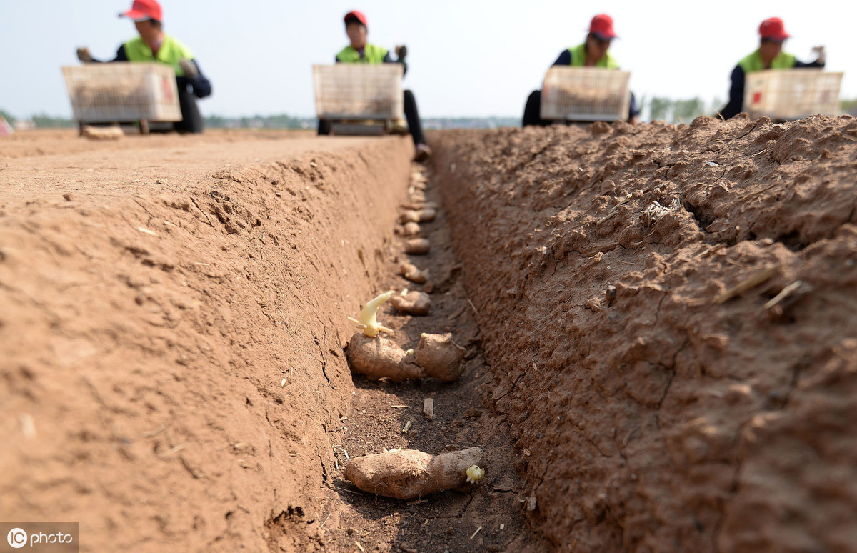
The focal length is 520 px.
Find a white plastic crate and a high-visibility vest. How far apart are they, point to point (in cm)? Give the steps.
White plastic crate: pixel (123, 91), depth ≈ 263.3 cm
High-visibility vest: pixel (163, 55), depth ≈ 274.2 cm
Offset across the image ≈ 27.6 cm
Depth offset = 274.2 − 263.3 = 10.9 cm
Total distance = √(offset across the image² + depth offset²) = √(27.6² + 10.9²) = 29.7 cm
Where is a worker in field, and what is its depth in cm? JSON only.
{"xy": [378, 57], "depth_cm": 290.8}
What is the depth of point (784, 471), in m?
0.73
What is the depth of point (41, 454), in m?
0.75
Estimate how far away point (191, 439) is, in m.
0.85
